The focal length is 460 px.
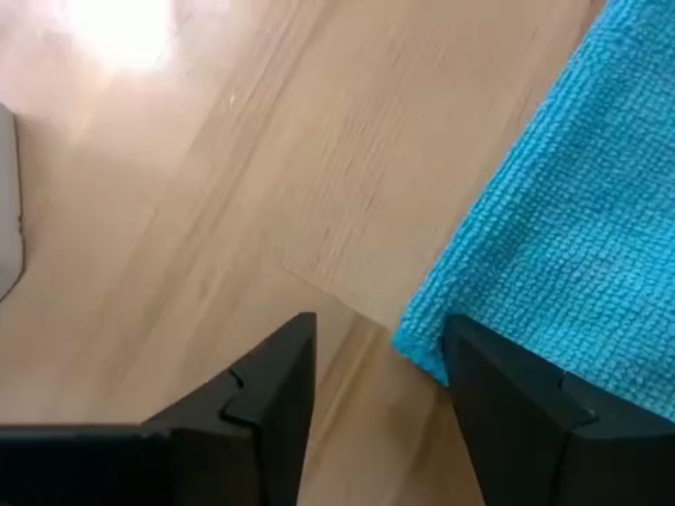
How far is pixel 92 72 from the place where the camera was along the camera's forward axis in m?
0.16

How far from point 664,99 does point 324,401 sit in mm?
110

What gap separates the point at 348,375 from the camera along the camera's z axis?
0.381ft

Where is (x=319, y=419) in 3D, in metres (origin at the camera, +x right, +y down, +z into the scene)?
(-0.004, 0.043, 0.116)

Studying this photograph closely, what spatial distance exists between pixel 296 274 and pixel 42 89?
12.6 centimetres

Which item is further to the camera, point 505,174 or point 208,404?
point 505,174

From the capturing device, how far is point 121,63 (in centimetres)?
15.9

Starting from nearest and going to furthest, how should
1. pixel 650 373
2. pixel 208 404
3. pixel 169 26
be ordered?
pixel 208 404 → pixel 650 373 → pixel 169 26

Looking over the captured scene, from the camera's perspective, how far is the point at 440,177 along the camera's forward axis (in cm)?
11.8

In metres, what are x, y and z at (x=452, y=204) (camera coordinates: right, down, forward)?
(0.029, -0.012, 0.116)

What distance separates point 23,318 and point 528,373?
0.16m

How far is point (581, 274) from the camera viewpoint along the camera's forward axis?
0.340ft

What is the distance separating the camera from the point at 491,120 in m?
0.12

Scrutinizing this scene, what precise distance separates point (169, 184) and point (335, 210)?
5.6cm

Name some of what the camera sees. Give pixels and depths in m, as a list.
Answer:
- towel there (421, 345): 0.108 m

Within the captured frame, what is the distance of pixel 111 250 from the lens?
14.6 cm

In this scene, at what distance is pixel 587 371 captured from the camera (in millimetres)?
98

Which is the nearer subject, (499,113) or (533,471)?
(533,471)
